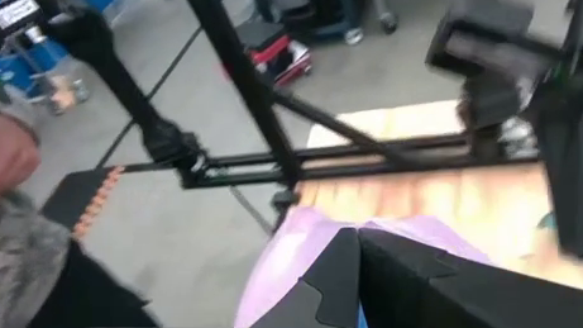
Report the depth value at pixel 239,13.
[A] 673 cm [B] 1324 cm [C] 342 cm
C
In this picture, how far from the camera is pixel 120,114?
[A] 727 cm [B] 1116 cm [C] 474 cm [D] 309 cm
D
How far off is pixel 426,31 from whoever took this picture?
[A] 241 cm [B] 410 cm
A
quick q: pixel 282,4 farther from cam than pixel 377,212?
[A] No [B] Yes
B
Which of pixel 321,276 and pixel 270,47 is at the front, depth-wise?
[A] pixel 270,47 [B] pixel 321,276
B
